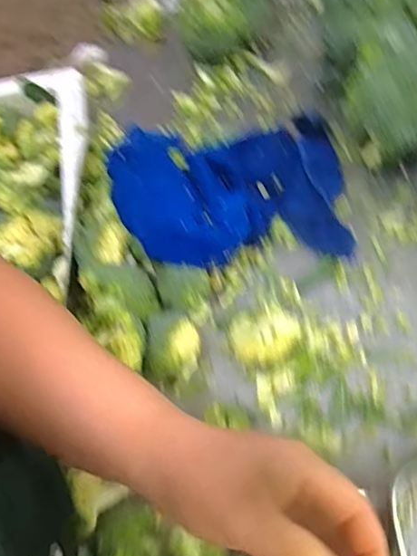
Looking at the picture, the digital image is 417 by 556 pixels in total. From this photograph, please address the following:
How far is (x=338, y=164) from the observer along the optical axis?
55.4 centimetres

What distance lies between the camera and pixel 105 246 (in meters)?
0.507

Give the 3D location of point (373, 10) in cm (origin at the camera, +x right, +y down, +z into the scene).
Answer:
(17.1, -27.7, 55.0)

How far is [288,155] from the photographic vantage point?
1.793ft

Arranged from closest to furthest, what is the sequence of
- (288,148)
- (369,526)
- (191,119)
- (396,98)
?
(369,526) < (396,98) < (288,148) < (191,119)

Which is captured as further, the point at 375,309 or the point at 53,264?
the point at 53,264

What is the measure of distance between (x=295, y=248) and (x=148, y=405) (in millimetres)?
300

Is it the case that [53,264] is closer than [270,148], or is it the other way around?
[270,148]

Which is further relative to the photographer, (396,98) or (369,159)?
(369,159)

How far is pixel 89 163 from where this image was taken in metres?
0.596

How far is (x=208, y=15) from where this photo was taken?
2.000 ft

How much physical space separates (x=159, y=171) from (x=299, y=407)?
268 millimetres

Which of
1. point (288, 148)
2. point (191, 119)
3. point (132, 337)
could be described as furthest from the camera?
point (191, 119)

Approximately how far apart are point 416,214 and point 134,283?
11.66 inches

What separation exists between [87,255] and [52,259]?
5.57 inches

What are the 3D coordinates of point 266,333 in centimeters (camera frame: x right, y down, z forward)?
(5.1, 4.9, 45.4)

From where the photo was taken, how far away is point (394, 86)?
48.3 cm

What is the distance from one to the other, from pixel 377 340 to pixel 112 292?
250 mm

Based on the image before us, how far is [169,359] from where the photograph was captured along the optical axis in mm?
452

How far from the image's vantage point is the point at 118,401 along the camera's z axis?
0.283 meters

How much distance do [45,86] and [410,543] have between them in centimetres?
70.0

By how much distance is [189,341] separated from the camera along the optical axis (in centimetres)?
46.6

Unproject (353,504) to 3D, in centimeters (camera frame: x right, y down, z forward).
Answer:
(7.0, 11.0, 24.6)
